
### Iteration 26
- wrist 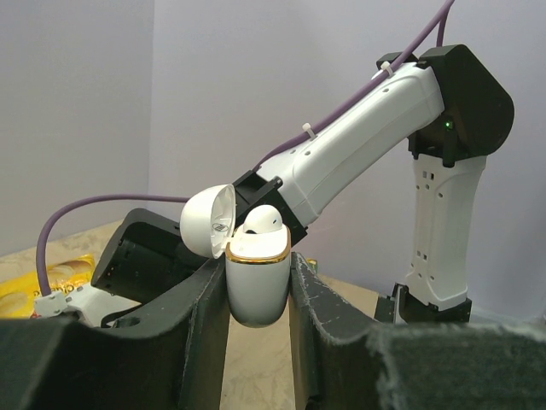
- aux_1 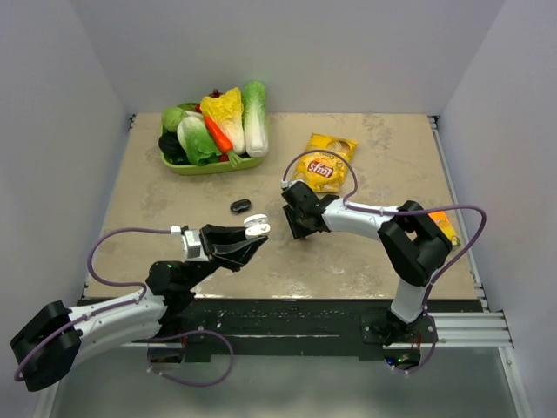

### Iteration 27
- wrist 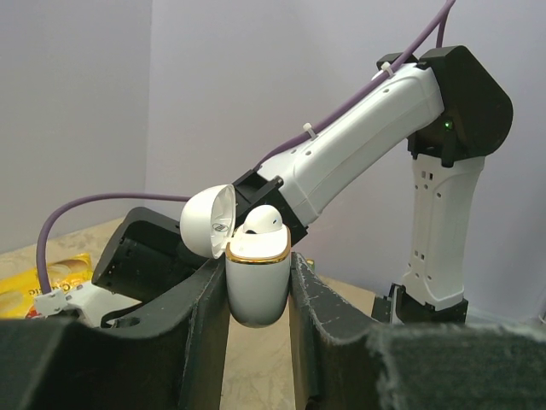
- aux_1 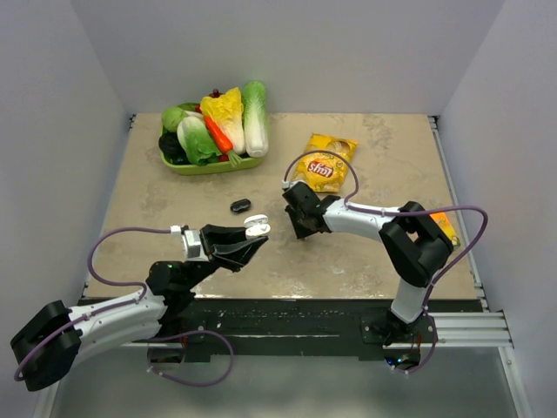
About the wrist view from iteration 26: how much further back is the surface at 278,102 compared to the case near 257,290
Estimated 674mm.

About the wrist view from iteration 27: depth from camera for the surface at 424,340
It's about 33mm away.

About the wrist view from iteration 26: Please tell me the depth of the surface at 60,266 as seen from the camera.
564mm, roughly.

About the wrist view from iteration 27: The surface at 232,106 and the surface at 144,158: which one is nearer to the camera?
Pretty sure it's the surface at 232,106.

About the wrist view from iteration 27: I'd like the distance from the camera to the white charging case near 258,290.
Close to 113mm.

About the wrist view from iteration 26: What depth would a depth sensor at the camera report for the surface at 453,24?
Depth: 617mm.

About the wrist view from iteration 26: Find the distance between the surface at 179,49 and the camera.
It's roughly 852mm from the lens.

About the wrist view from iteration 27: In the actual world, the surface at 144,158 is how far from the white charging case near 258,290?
About 940mm apart.

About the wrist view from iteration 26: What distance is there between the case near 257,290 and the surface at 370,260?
Looks like 717mm.

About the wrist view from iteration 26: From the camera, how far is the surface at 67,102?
703mm, roughly.

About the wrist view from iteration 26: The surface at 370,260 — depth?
It's roughly 783mm from the lens.

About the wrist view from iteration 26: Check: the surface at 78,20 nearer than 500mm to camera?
No.

